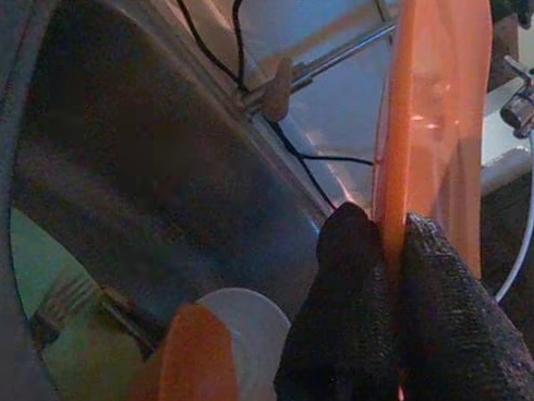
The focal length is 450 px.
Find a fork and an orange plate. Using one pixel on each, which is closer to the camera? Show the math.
Fork: pixel (72, 290), depth: about 37.8 cm
Orange plate: pixel (431, 117), depth: about 18.1 cm
Compare the depths: 18.1 < 37.8
Closer to the camera: orange plate
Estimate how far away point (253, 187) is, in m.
0.544
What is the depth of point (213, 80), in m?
0.464
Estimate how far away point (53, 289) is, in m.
0.360
